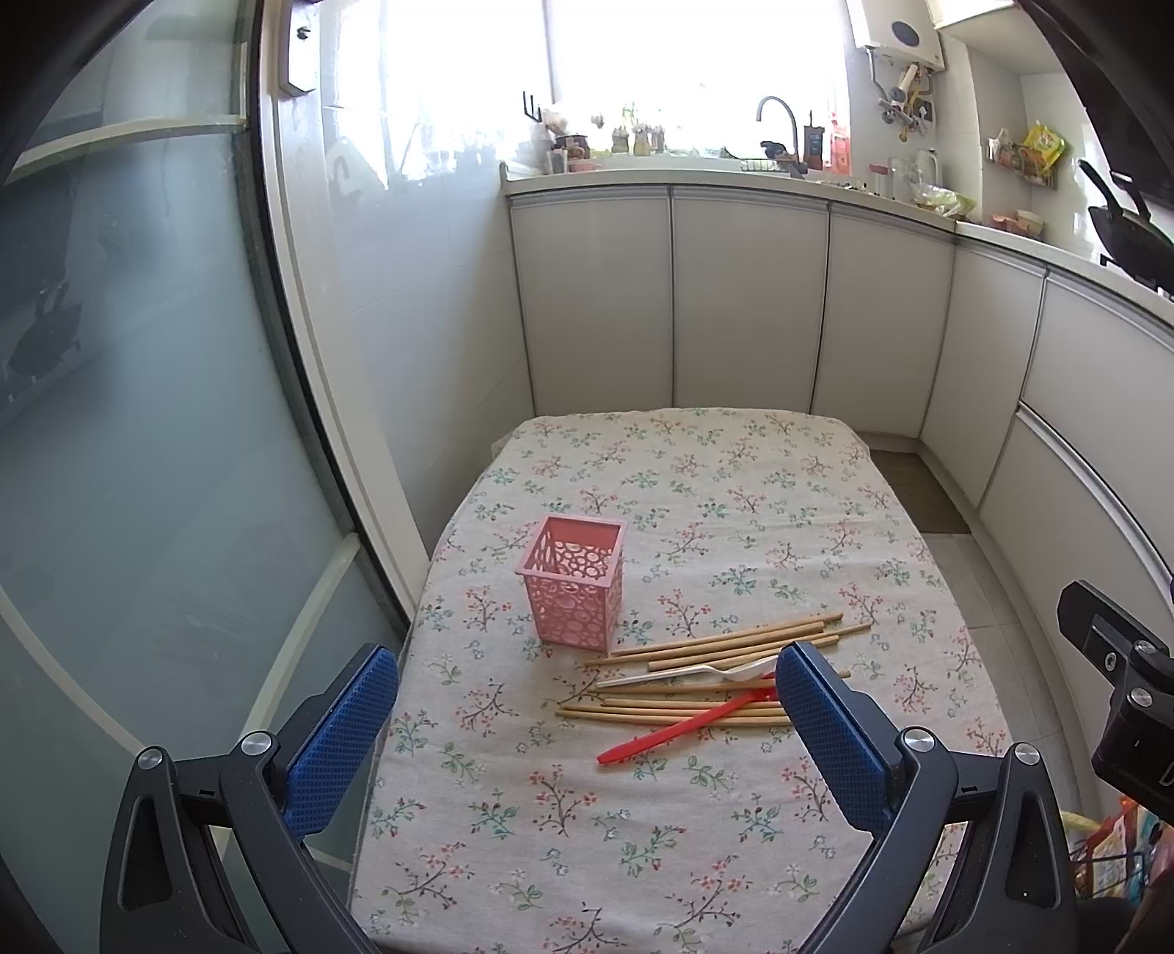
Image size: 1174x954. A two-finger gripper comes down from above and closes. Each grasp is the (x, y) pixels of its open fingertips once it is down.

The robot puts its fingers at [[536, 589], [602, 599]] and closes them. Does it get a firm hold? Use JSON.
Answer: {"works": false, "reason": "too_narrow"}

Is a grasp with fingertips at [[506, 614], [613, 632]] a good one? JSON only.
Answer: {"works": false, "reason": "misses"}

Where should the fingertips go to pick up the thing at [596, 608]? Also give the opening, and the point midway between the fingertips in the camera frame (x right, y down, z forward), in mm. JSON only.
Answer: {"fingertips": [[518, 587], [621, 601]], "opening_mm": 90, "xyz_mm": [-18, 66, 376]}

